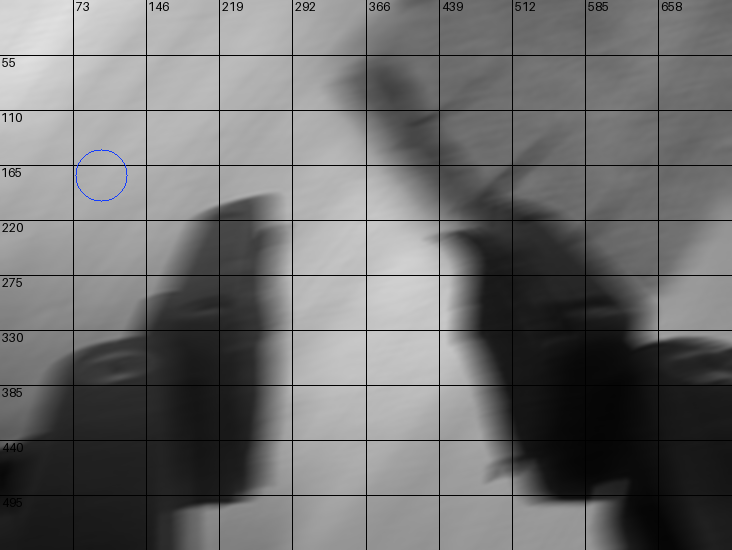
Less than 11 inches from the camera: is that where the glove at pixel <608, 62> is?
yes
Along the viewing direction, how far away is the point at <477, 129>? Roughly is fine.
about 7 inches
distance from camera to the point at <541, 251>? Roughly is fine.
about 4 inches
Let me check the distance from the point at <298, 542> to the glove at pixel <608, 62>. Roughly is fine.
about 6 inches
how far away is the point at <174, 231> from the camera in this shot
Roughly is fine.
about 7 inches
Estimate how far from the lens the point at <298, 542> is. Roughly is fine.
about 7 inches
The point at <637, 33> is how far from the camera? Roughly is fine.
about 8 inches
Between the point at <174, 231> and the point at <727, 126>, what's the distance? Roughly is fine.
about 6 inches
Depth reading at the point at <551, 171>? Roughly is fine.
about 8 inches
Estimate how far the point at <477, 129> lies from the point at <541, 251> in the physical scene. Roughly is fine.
about 4 inches
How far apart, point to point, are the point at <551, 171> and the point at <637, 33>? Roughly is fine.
about 2 inches
